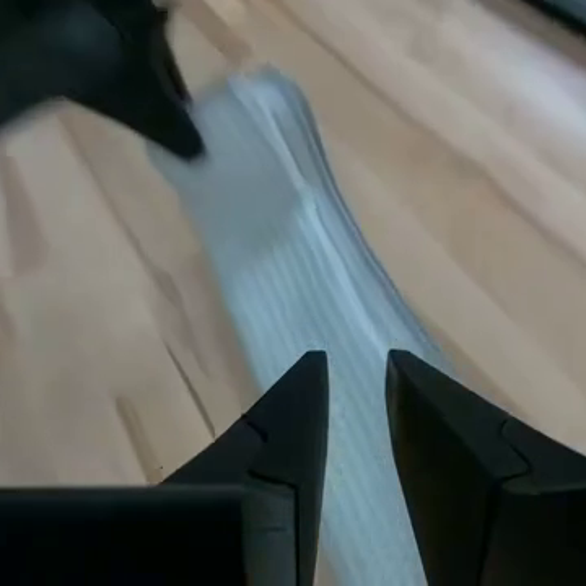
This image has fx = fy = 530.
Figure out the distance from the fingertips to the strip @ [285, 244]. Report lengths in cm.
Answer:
24.3 centimetres
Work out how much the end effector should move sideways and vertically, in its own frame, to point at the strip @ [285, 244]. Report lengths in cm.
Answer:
3.0 centimetres to the left, then 3.8 centimetres down
